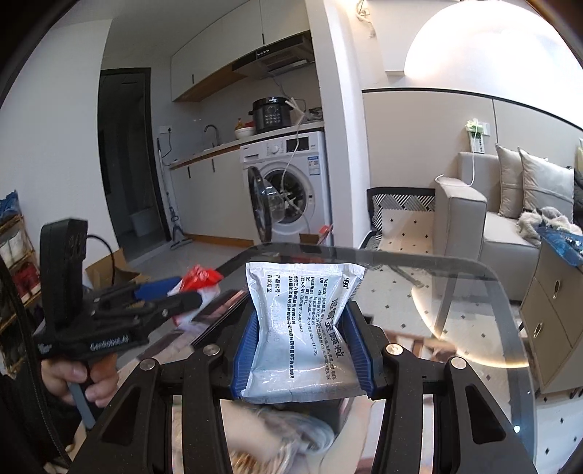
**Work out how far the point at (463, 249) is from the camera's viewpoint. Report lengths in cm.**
81.8 centimetres

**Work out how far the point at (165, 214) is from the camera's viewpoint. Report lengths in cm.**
206.6 centimetres

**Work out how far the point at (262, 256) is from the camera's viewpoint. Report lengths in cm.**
63.3 centimetres

